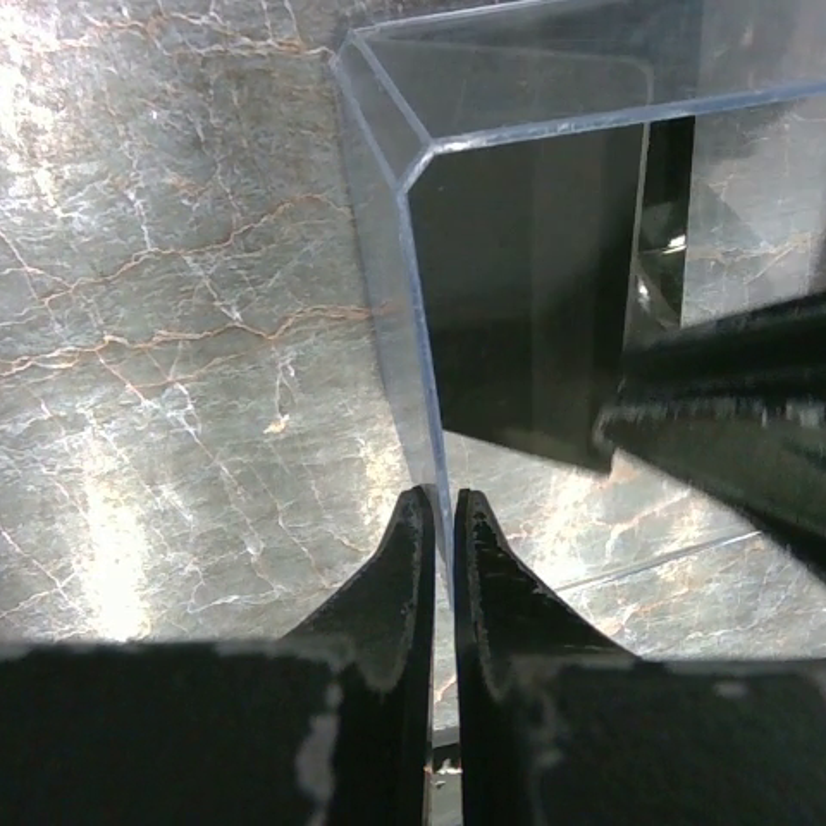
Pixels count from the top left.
### What's the distance between the gripper's fingertips and the seemingly black card at (527,293)? Round it.
2 inches

